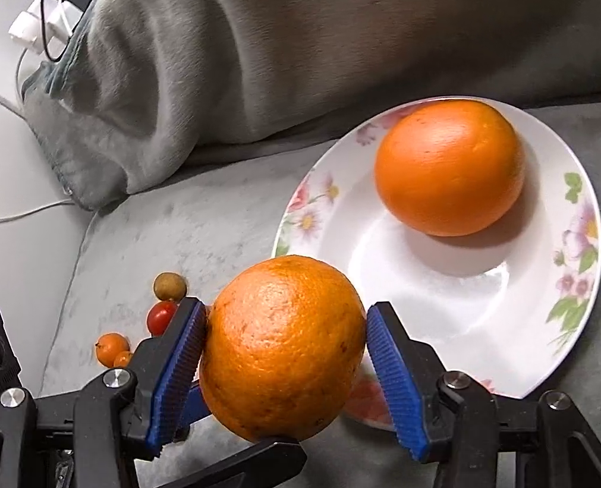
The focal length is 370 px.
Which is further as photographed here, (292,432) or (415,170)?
(415,170)

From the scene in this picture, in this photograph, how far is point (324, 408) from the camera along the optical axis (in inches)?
4.24

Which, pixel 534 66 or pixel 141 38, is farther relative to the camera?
pixel 141 38

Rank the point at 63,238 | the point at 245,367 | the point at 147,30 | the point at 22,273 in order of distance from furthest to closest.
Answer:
1. the point at 63,238
2. the point at 22,273
3. the point at 147,30
4. the point at 245,367

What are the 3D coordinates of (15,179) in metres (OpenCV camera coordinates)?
(-0.419, -0.086, 0.414)

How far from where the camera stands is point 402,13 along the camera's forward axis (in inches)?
6.08

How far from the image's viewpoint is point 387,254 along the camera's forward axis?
0.682 feet

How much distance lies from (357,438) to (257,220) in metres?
0.18

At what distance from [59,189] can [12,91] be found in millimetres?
176

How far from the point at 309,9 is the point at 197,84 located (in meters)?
0.11

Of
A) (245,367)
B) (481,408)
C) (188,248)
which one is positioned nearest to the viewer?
(481,408)

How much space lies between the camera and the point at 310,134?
288 millimetres

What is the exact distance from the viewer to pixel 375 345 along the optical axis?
0.362 ft

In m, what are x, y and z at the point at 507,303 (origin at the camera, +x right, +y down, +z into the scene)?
(0.100, 0.030, 0.155)

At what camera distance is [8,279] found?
16.18 inches

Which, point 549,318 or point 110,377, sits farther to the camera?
point 549,318

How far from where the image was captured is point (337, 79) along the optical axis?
8.23 inches

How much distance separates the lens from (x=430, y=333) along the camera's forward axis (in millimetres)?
176

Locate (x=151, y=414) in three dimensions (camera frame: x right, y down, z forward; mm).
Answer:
(-32, 38, 69)

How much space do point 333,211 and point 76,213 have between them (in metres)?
0.47

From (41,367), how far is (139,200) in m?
0.32

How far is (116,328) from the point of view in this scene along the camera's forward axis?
35.5cm

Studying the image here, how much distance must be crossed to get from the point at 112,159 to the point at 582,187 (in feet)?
1.49
